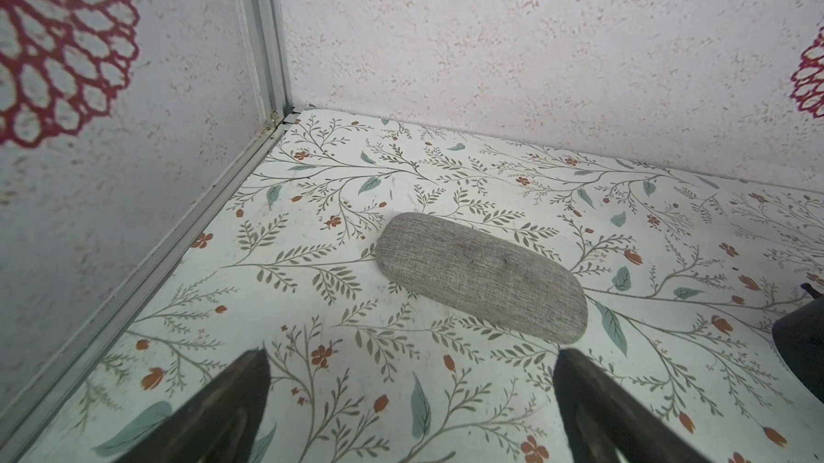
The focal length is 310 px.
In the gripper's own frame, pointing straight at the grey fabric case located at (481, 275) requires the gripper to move down.
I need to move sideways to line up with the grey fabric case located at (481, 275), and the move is 4.3 centimeters right.
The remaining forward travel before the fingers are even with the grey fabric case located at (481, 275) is 10.6 centimeters.
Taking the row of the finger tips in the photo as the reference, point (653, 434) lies below it.
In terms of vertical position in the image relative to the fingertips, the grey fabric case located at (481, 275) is further up.
